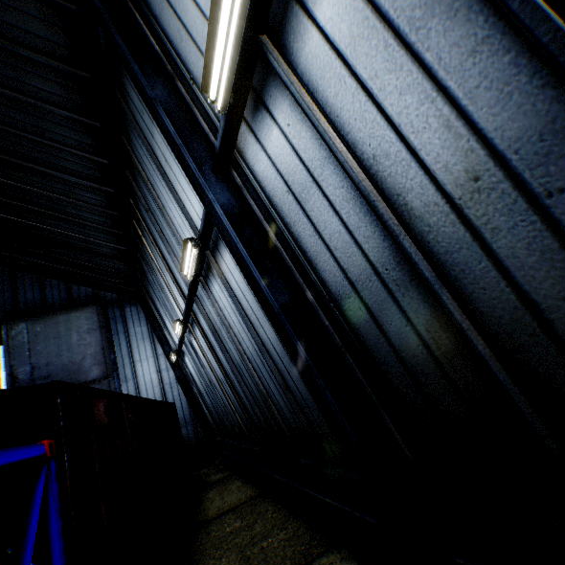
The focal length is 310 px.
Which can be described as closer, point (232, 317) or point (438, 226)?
point (438, 226)

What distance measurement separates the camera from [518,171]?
1.86m

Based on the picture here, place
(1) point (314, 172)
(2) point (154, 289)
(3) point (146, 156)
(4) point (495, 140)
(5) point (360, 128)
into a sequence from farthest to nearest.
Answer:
1. (2) point (154, 289)
2. (3) point (146, 156)
3. (1) point (314, 172)
4. (5) point (360, 128)
5. (4) point (495, 140)

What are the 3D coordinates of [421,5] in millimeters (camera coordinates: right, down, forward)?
(875, -1741, 1949)

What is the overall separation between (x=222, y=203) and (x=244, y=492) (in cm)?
948

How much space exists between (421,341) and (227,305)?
506 centimetres

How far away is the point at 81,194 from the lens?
11821 millimetres

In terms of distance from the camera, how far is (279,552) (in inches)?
220

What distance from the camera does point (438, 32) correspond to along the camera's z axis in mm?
1932

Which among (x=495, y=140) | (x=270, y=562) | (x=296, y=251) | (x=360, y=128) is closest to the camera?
(x=495, y=140)

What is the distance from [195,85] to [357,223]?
135 inches

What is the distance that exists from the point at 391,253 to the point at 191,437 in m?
18.3

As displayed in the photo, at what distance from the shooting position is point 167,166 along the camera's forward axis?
22.8ft

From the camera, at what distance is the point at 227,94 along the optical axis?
3.27 metres

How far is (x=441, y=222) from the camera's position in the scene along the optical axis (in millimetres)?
2360

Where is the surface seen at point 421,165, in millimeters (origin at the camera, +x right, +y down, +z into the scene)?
(1051, -884, 2321)

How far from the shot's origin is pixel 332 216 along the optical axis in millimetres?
3298

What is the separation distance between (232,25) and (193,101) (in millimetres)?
2317

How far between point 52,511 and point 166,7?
606cm

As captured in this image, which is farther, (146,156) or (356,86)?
(146,156)

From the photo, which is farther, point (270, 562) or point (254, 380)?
point (254, 380)

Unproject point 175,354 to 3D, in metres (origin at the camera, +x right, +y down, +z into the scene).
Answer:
(-5.50, 3.73, 15.76)

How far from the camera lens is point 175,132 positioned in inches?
178
